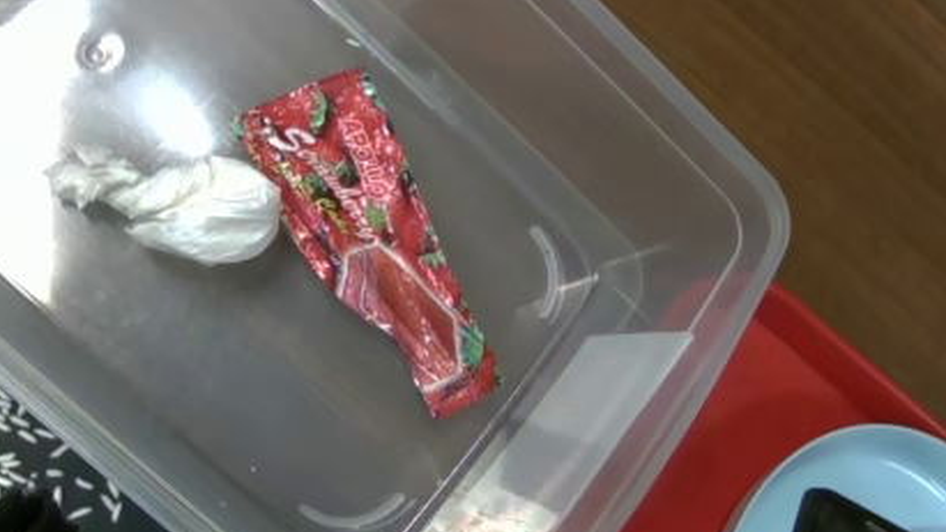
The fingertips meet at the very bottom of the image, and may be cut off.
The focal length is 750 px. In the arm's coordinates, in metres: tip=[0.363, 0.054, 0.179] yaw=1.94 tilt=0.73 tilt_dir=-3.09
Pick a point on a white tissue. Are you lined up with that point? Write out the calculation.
White tissue: pixel (199, 208)
Where the gripper would land, going straight down: (289, 471)
Error right in the image ≈ -0.038 m
Error up in the image ≈ 0.084 m
Image right, in the arm's axes = (cos(yaw), sin(yaw)) = (cos(1.94), sin(1.94)) = (-0.361, 0.933)
Image up, in the arm's axes = (-sin(yaw), cos(yaw)) = (-0.933, -0.361)
Move = error right * image right + error up * image up = -0.038 * (-0.361, 0.933) + 0.084 * (-0.933, -0.361) = (-0.065, -0.066) m
New position = tip + move = (0.363, 0.054) + (-0.065, -0.066) = (0.298, -0.012) m
Distance to move = sqrt((-0.065)^2 + (-0.066)^2) = 0.093 m
Lined up (within 0.02 m)? 0.093 >= 0.02, so no
